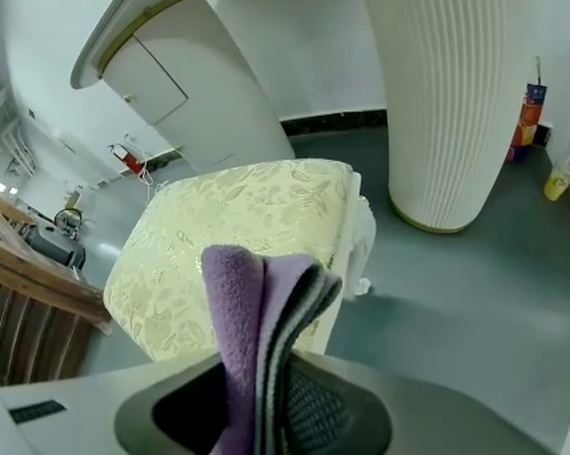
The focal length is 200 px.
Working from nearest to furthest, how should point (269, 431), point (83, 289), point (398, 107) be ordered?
point (269, 431) < point (398, 107) < point (83, 289)

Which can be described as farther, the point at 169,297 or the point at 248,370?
the point at 169,297

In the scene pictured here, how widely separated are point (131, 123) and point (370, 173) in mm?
1792

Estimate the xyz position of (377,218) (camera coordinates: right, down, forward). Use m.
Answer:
(0.282, -0.029, 0.603)

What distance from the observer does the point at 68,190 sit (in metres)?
2.985

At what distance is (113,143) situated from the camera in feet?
5.334

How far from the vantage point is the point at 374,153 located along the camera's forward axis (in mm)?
761

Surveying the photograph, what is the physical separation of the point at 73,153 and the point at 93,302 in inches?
127.04

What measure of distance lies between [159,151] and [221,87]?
145.5 centimetres

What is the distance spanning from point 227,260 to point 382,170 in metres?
0.754

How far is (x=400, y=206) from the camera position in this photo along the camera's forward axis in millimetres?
551

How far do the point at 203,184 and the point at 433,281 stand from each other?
1.797 feet

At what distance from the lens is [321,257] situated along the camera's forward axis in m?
0.148

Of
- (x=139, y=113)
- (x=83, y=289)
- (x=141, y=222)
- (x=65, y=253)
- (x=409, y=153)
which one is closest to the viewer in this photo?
(x=141, y=222)

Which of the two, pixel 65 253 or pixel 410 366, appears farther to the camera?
pixel 65 253

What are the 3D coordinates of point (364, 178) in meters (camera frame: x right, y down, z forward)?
(0.284, -0.175, 0.713)

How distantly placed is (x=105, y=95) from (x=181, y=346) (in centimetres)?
193.3

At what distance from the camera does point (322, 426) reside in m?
0.057

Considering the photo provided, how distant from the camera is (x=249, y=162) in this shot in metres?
0.686

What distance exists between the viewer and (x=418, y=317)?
413 millimetres

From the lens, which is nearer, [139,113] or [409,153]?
[409,153]

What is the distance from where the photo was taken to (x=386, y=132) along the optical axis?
801 millimetres

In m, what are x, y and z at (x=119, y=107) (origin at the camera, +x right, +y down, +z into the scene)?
(-1.244, -0.994, 1.157)
